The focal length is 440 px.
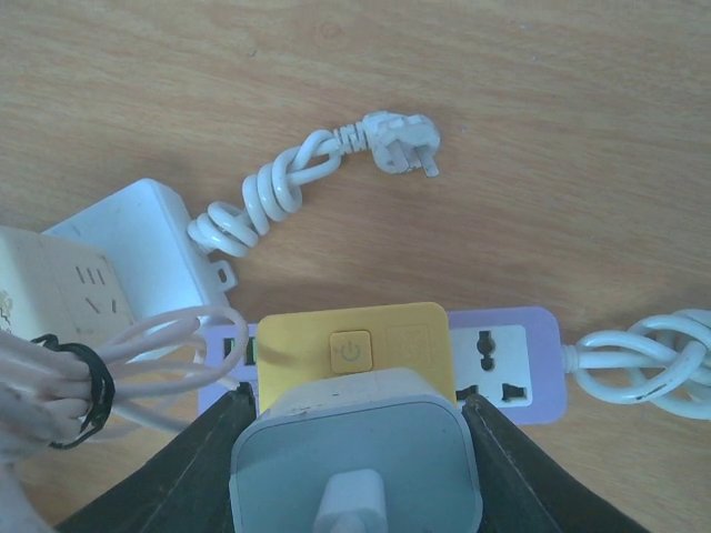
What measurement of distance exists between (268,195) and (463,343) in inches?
4.32

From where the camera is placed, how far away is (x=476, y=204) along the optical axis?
22.2 cm

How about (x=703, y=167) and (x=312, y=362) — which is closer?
(x=312, y=362)

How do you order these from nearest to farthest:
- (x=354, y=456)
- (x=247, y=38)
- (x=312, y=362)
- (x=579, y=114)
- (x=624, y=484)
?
(x=354, y=456) < (x=312, y=362) < (x=624, y=484) < (x=579, y=114) < (x=247, y=38)

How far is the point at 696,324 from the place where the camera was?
0.605 feet

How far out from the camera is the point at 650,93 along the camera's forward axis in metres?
0.221

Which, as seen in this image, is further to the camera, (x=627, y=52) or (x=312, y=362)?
(x=627, y=52)

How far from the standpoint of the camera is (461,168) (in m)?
0.225

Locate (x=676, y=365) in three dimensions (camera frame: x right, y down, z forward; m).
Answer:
(0.134, 0.042, 0.179)

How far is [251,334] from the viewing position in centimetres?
19.1

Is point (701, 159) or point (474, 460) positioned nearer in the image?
point (474, 460)

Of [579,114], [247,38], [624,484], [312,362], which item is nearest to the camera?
[312,362]

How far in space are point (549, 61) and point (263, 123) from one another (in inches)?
6.13

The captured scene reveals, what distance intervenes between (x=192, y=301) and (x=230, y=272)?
31mm

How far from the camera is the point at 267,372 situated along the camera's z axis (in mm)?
140

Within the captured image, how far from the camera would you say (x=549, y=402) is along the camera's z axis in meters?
0.179

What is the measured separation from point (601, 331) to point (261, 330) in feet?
0.510

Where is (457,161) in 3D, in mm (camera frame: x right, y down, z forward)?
(54, -53, 226)

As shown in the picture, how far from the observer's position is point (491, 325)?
18.6cm

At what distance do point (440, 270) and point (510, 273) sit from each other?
0.034 metres

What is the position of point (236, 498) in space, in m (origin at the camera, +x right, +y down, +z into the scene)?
(-0.021, 0.042, 0.078)

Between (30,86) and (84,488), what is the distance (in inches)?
9.03

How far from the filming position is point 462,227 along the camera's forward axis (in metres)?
0.221
